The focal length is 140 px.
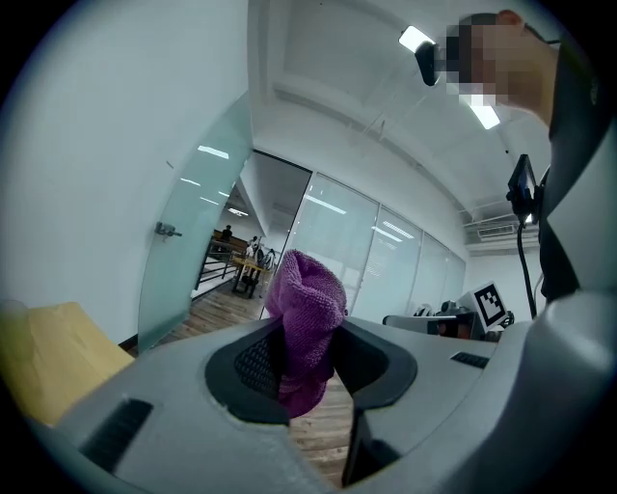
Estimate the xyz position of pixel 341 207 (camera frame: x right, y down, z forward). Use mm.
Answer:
(451, -504, 1941)

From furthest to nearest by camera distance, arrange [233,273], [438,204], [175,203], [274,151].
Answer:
1. [233,273]
2. [438,204]
3. [274,151]
4. [175,203]

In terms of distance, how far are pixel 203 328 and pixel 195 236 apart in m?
1.08

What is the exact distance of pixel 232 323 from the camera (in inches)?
69.79

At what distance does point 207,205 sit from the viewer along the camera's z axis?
4.120 ft

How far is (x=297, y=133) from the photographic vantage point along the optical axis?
1864 mm

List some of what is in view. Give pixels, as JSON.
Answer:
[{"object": "cloth", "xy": [306, 323]}]

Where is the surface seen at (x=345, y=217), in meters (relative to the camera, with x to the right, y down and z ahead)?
(0.502, -0.371, 1.943)

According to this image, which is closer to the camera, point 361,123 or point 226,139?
point 226,139

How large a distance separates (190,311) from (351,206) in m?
2.64

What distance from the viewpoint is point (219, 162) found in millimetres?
1158

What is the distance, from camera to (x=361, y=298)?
1910mm

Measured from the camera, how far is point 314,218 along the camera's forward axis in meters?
1.84

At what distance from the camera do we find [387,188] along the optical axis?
2135 mm

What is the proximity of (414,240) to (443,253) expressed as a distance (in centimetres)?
108.1

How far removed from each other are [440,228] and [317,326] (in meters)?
3.62

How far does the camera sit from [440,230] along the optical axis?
2.42 meters

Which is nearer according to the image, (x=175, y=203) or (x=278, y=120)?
(x=175, y=203)
